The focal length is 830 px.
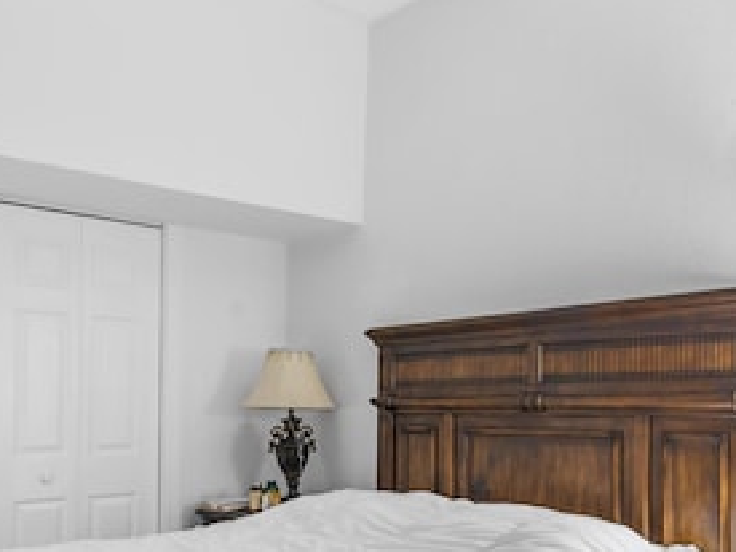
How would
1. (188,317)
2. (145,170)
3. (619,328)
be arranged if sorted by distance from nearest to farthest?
1. (619,328)
2. (145,170)
3. (188,317)

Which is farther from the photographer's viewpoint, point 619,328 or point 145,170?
point 145,170

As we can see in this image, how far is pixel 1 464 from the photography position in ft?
11.4

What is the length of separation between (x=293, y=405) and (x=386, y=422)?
456mm

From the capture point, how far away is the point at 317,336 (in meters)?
4.29

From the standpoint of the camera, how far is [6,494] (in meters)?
3.46

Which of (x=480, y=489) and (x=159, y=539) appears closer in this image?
(x=159, y=539)

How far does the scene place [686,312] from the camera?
8.70 feet

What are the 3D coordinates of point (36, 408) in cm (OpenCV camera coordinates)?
(-146, 59, 359)

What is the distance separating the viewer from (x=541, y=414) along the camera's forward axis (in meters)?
3.02

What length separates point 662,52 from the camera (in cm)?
300

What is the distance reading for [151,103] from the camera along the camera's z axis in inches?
136

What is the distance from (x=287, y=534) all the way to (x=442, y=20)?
2.40 metres

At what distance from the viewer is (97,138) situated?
10.8ft

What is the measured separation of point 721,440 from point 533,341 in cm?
79

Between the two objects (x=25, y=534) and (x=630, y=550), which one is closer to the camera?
(x=630, y=550)

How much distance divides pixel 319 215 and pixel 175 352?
97 cm

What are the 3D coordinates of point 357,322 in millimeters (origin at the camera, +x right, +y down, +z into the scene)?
(-53, 244, 4080)

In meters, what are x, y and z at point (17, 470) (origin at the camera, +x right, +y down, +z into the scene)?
(-1.52, 0.85, 3.51)

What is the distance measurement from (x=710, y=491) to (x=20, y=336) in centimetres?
282

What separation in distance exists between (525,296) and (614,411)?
668 mm

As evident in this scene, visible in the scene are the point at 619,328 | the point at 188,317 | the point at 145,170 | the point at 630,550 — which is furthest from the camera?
the point at 188,317

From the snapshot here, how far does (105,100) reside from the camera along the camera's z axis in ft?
10.9
